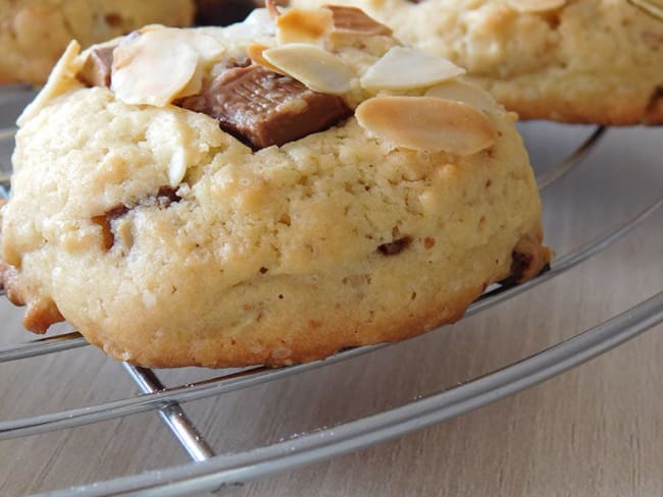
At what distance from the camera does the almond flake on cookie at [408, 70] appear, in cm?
17 cm
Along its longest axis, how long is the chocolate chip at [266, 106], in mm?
20 mm
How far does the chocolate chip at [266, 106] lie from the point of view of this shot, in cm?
16 cm
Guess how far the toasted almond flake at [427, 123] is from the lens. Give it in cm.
16 cm
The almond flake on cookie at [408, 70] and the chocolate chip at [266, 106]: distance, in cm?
2 cm
